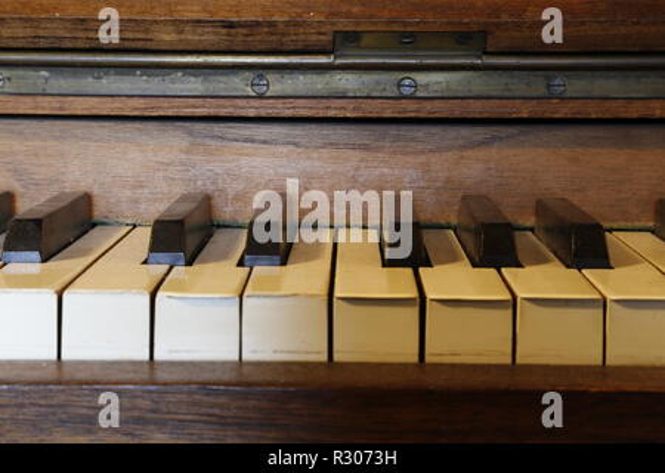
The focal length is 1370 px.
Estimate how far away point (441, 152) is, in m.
0.452
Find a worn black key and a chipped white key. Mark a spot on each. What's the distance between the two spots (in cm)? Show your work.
Worn black key: pixel (571, 234), depth ≈ 40.1 cm
Chipped white key: pixel (464, 306), depth ≈ 36.8 cm
Offset in the image plane ≈ 3.9 cm
Depth offset = 40.1 - 36.8 = 3.3 cm
Distance = √(offset in the image plane² + depth offset²) = √(3.9² + 3.3²) = 5.1 cm
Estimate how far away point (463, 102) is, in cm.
43.0
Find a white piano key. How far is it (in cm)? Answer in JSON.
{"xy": [203, 303], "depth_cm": 36.9}
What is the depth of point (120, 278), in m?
0.382
